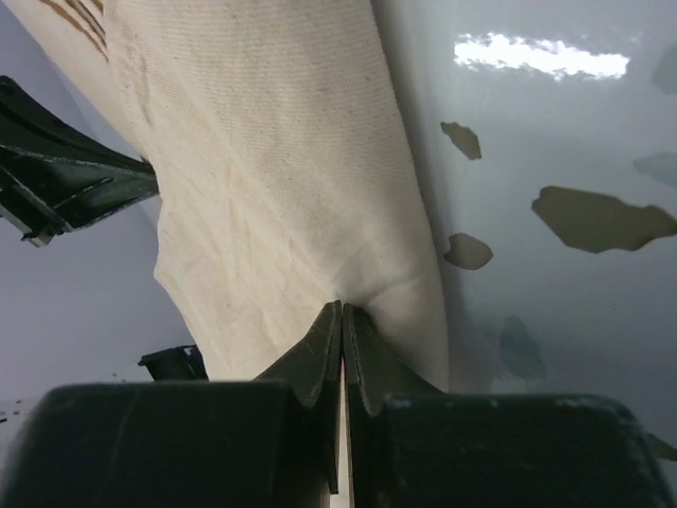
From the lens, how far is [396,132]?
7.5 cm

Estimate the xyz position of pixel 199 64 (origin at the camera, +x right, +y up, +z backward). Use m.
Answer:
(-0.032, 0.043, -0.090)

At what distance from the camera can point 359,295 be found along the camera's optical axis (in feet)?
0.353

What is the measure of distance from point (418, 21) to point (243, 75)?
0.127ft

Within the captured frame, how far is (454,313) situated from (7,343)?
91.5 cm

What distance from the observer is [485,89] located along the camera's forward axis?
59 mm

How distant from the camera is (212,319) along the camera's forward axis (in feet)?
0.795

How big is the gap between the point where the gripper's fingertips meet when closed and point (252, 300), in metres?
0.060

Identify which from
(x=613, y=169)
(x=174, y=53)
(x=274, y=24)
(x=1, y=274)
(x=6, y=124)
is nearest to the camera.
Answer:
(x=613, y=169)

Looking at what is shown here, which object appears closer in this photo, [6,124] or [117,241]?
[6,124]

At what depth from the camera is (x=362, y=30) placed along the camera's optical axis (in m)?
0.066

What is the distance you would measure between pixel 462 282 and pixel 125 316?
92.6cm

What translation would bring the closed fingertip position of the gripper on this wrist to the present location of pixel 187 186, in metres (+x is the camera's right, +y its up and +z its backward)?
(-0.066, 0.049, -0.026)

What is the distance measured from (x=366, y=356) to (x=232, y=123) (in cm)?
6.1

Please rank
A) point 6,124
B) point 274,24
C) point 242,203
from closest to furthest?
point 274,24, point 242,203, point 6,124

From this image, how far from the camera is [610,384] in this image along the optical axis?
0.234ft

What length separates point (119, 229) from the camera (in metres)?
0.775

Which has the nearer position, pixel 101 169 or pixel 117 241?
pixel 101 169

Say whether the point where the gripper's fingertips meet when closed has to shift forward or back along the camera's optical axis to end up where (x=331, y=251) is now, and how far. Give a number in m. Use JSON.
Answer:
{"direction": "back", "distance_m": 0.048}

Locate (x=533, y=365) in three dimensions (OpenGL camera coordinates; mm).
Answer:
(39, -22, -86)

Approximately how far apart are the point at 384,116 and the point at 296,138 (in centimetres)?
2.0

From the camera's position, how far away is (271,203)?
0.106 m

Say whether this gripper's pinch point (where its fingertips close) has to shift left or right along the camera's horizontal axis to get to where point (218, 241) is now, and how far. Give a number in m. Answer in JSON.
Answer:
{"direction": "left", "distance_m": 0.057}

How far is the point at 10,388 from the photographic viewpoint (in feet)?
2.556

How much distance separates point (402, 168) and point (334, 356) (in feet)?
0.150

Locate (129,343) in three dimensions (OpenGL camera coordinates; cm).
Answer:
(-47.4, -18.0, -90.1)

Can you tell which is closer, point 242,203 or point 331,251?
point 331,251
